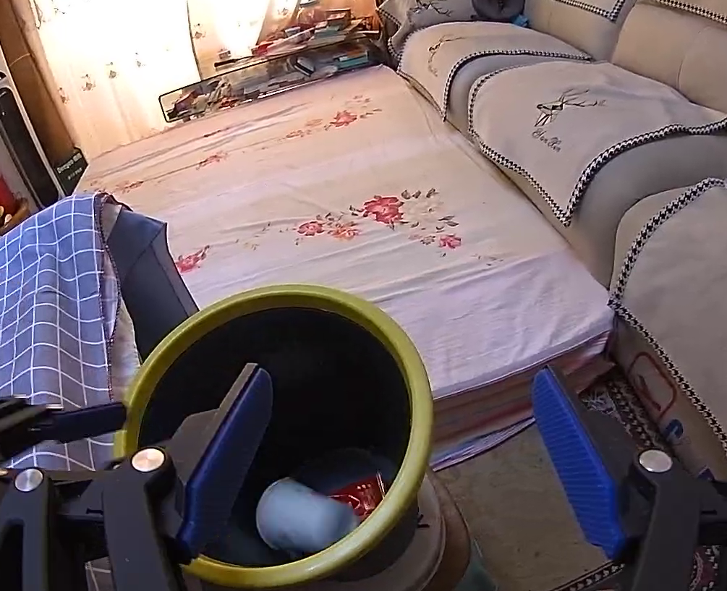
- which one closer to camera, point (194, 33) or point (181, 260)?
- Point (181, 260)
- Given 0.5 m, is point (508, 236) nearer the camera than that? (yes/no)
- No
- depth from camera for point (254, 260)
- 1.18 m
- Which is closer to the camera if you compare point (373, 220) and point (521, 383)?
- Point (521, 383)
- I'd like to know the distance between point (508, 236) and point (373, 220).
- 0.37 m
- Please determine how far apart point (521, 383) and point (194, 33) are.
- 2.58 m
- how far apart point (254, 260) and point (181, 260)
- 0.26 m
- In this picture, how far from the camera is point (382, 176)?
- 1.36 m
